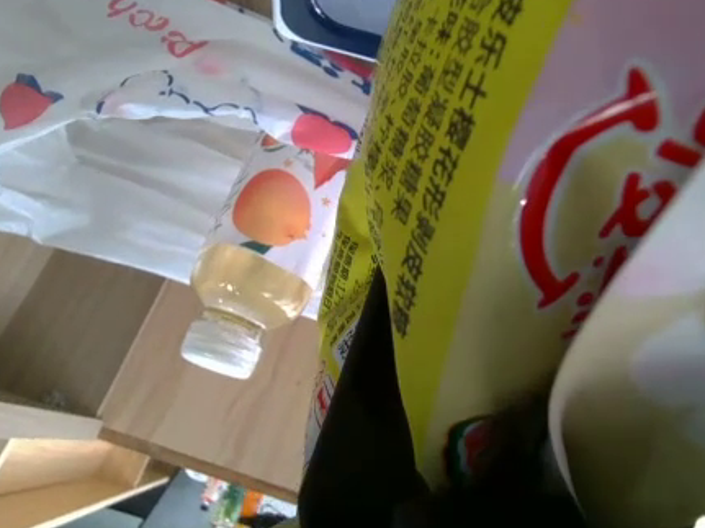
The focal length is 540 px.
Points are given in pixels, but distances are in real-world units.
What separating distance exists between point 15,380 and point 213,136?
47.9 centimetres

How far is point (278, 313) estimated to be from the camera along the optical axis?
28.7 centimetres

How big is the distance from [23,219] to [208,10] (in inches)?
7.64

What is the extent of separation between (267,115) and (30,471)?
41.98 inches

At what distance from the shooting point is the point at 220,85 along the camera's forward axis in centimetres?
23.4

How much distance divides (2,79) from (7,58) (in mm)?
10

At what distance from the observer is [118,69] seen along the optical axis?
9.40 inches

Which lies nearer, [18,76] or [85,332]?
[18,76]

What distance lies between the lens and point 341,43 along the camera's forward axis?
0.203 m

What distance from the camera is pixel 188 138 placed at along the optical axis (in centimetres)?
39.5

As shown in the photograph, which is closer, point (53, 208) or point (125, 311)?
point (53, 208)

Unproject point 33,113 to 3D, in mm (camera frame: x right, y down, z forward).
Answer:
(-136, -65, 246)

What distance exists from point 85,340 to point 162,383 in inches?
4.22

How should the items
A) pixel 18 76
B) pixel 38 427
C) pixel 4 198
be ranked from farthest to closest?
pixel 38 427, pixel 4 198, pixel 18 76

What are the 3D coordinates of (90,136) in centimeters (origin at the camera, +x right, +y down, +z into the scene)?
(-17.5, -8.6, 38.3)

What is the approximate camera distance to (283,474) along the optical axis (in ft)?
2.423

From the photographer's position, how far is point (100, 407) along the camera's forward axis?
2.331 ft

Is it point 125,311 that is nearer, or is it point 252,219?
point 252,219

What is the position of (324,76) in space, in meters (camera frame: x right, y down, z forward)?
(-0.012, -0.089, 0.258)

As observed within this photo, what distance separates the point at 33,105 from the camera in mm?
247

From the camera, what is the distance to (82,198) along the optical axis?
384 millimetres

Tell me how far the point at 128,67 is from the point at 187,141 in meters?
0.158

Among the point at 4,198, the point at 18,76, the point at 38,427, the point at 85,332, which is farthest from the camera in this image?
the point at 85,332
